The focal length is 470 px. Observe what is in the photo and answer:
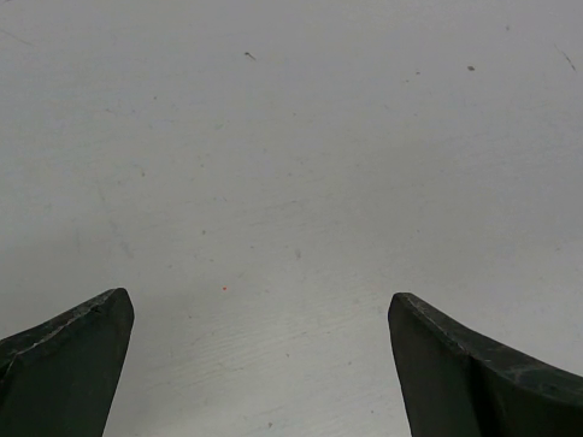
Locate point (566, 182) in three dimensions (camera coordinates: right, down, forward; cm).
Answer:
(23.9, -3.1, 41.8)

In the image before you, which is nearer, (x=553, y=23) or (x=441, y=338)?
(x=441, y=338)

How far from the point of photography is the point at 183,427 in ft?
0.927

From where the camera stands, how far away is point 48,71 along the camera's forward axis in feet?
1.190

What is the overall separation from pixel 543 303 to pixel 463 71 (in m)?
0.219

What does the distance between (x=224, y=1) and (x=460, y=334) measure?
1.301ft

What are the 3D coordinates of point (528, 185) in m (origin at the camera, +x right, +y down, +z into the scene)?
(0.201, -0.027, 0.409)

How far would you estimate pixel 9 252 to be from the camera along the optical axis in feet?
0.996

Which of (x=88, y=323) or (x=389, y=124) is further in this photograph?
(x=389, y=124)

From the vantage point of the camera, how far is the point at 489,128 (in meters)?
0.425

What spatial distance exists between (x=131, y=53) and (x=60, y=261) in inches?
7.10

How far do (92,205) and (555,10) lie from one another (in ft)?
1.614

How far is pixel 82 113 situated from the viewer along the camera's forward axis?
0.354 meters

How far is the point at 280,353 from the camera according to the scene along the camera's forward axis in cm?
31.2

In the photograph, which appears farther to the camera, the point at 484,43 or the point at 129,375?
the point at 484,43

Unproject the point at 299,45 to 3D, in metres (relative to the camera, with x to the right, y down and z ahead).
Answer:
(0.006, -0.150, 0.420)

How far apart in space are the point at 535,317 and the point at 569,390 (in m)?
0.325

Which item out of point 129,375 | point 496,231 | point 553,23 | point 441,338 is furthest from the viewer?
point 553,23

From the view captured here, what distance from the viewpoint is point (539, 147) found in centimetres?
42.7

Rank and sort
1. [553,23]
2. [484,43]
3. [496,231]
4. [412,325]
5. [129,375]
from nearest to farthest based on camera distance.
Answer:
[412,325] < [129,375] < [496,231] < [484,43] < [553,23]

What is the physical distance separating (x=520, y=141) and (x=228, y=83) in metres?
0.260

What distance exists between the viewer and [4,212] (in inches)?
12.34

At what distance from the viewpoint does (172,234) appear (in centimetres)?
33.1
